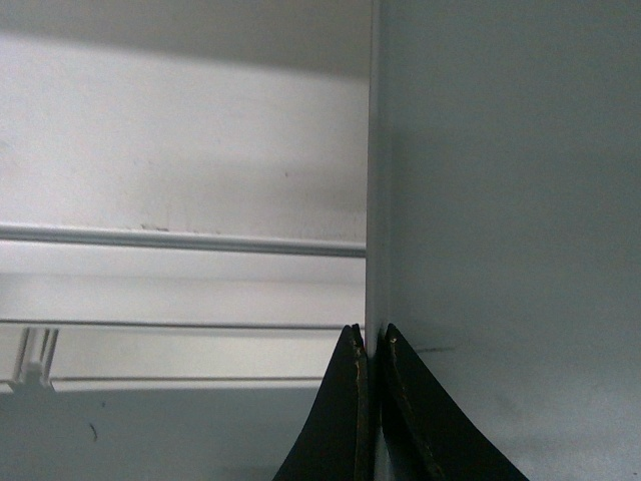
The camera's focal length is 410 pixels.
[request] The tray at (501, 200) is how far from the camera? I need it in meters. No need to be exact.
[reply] 0.12 m
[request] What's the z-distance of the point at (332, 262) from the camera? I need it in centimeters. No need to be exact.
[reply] 24 cm
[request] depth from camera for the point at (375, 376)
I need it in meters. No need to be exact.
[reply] 0.09 m
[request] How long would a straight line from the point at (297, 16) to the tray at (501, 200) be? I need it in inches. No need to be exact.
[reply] 10 in
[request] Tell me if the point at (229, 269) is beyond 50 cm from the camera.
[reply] No
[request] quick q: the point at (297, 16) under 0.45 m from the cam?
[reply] Yes
